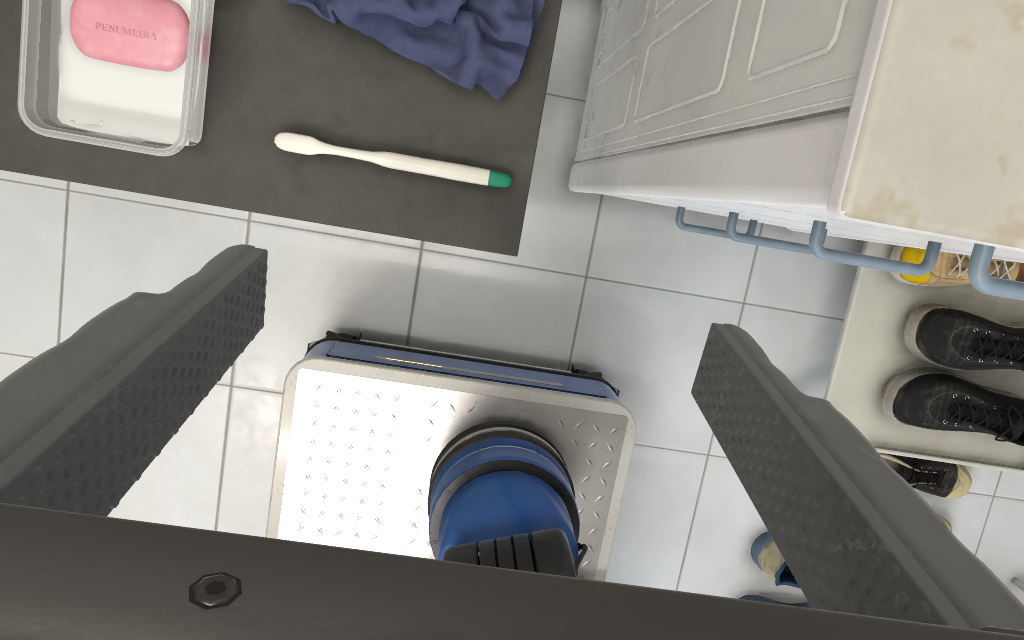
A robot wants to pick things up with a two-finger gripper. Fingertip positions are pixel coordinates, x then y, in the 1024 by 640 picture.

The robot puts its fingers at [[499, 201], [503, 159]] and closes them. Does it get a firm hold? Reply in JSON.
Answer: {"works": false, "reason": "off_balance"}

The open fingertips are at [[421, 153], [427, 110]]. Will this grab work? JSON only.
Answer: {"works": false, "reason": "misses"}

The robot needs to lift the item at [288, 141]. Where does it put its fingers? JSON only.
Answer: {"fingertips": [[393, 182], [400, 140]]}

